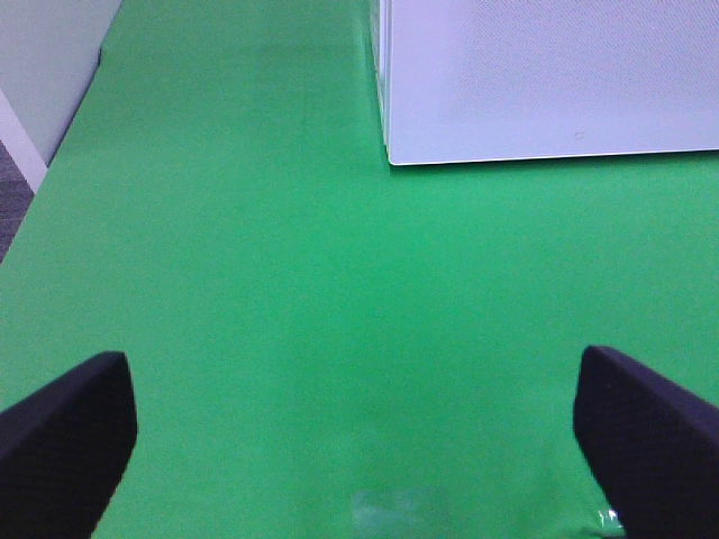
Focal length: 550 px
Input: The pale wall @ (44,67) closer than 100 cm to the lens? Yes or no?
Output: Yes.
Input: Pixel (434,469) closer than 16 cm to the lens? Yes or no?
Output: No.
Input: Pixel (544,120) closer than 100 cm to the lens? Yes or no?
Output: Yes.
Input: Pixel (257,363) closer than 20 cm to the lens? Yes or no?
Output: No.
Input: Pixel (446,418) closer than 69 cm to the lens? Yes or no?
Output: Yes.
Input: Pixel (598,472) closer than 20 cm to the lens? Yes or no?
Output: Yes.
